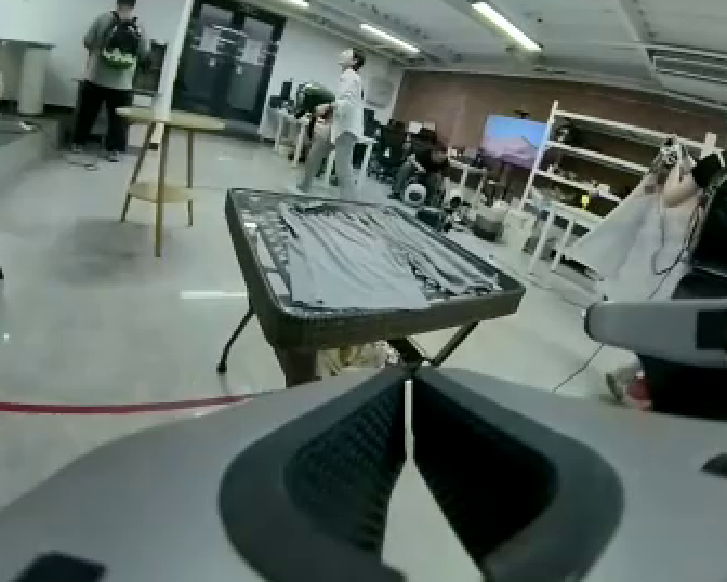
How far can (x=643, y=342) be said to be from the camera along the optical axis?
0.136 m

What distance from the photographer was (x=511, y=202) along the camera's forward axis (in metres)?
4.439

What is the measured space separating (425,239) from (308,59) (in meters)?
5.336

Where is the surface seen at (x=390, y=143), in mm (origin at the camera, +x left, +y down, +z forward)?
(-431, -2447, 5057)

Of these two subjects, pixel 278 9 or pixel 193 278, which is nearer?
pixel 193 278

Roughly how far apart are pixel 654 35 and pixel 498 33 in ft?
6.591

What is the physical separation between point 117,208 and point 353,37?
15.683 feet

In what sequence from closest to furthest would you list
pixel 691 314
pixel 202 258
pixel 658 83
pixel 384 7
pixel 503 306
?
pixel 691 314 → pixel 503 306 → pixel 202 258 → pixel 658 83 → pixel 384 7

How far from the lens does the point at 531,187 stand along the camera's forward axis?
3.874 metres

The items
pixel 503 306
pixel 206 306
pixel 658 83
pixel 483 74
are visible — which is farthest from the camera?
pixel 483 74

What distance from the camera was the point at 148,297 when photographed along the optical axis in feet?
4.443

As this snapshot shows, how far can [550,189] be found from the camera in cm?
381.8

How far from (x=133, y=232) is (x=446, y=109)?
5346 mm

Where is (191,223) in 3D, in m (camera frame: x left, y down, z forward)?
(1.165, -0.407, 2.064)

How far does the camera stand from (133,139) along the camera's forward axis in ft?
9.919

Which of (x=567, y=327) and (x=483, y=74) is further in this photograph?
(x=483, y=74)

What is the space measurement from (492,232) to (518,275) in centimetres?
103.8

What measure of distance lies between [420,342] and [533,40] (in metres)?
3.755

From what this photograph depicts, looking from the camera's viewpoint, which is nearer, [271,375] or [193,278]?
[271,375]

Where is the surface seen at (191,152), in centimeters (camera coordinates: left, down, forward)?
(103.9, -76.8, 171.1)

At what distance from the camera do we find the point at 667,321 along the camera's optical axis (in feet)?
0.412

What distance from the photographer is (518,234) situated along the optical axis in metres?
3.755

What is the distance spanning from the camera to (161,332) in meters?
1.221
